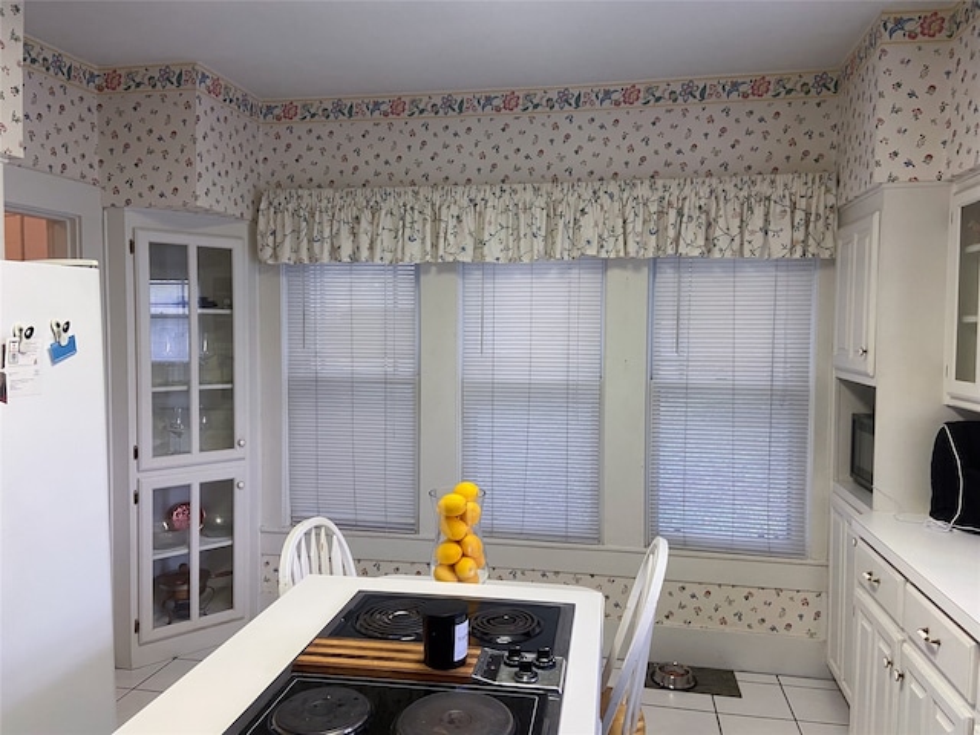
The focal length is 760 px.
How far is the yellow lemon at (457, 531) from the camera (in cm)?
211.9
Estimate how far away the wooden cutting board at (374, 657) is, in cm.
156.9
